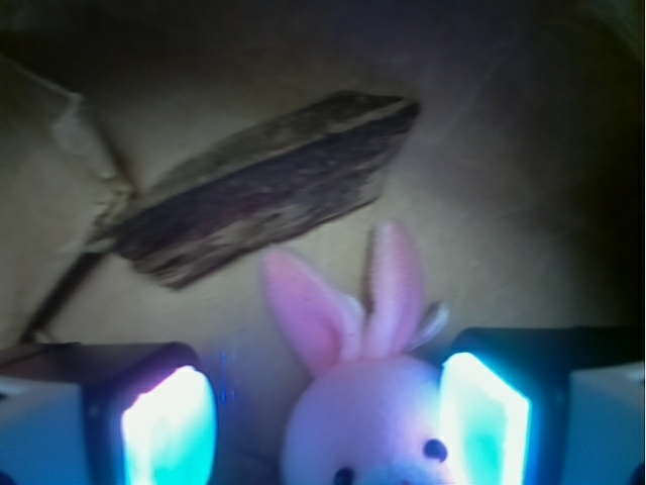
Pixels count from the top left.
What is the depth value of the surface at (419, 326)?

7.7 cm

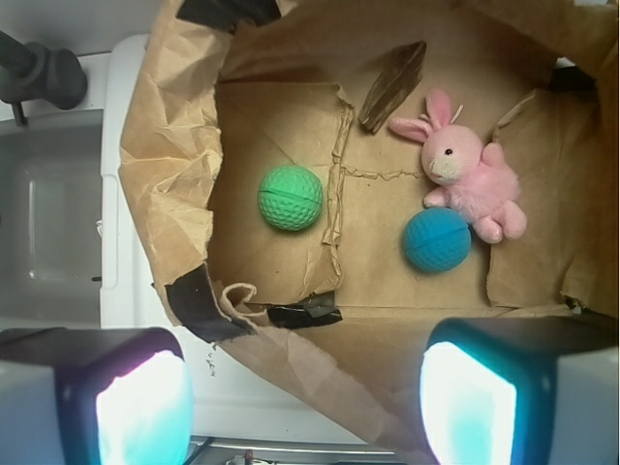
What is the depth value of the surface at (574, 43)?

14.7 cm

